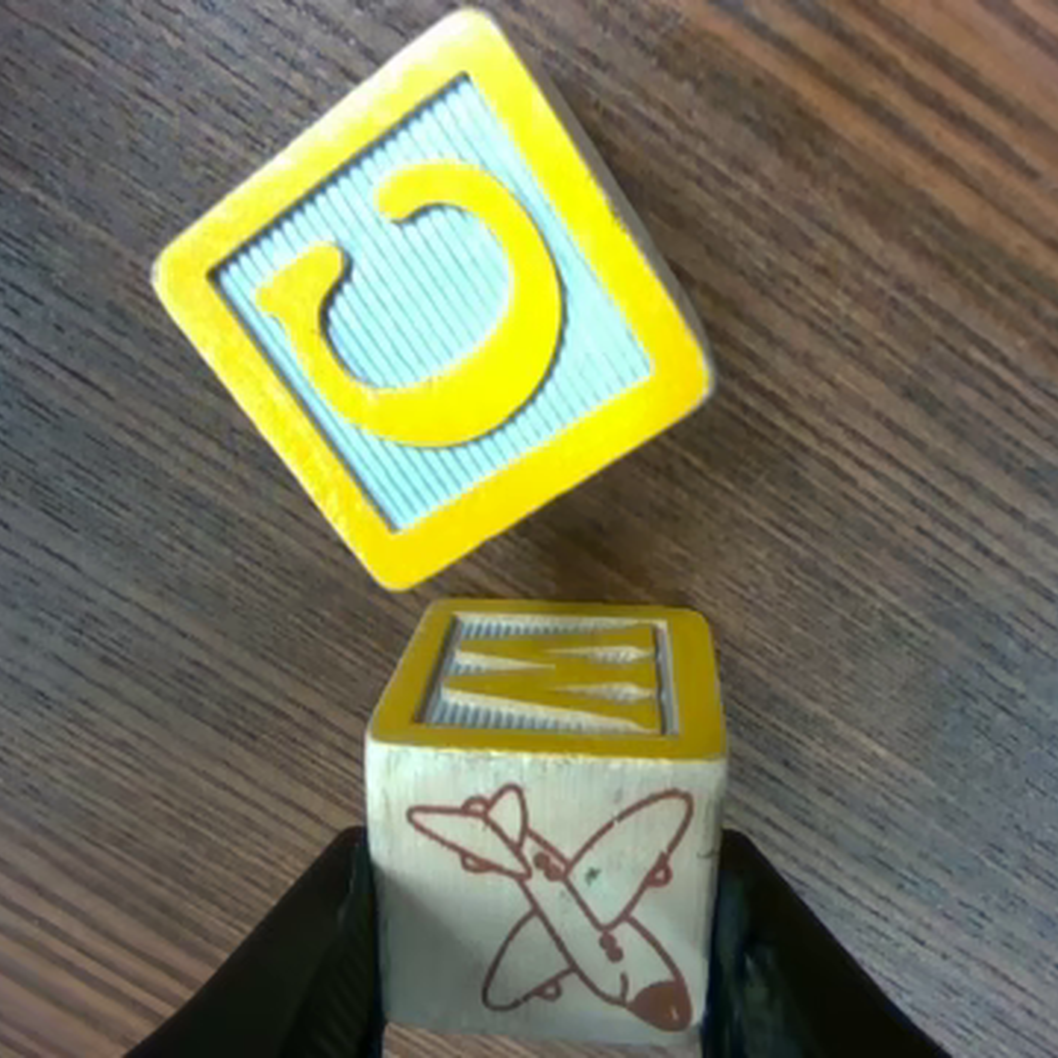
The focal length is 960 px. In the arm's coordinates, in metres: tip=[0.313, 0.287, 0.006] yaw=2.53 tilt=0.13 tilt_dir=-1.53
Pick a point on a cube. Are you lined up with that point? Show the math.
Cube: pixel (545, 736)
Where the gripper would land: (544, 876)
Error right in the picture ≈ 0.000 m
Error up in the picture ≈ 0.021 m
Picture right, in the arm's axes = (cos(yaw), sin(yaw)) = (cos(2.53), sin(2.53)) = (-0.819, 0.574)
Picture up, in the arm's axes = (-sin(yaw), cos(yaw)) = (-0.574, -0.819)
Move = error right × picture right + error up × picture up = 0.000 × (-0.819, 0.574) + 0.021 × (-0.574, -0.819) = (-0.012, -0.017) m
Target = tip + move = (0.313, 0.287) + (-0.012, -0.017) = (0.301, 0.270) m
Length of the move = √((-0.012)² + (-0.017)²) = 0.021 m
Lined up (within 0.02 m)? 0.021 ≥ 0.02, so no
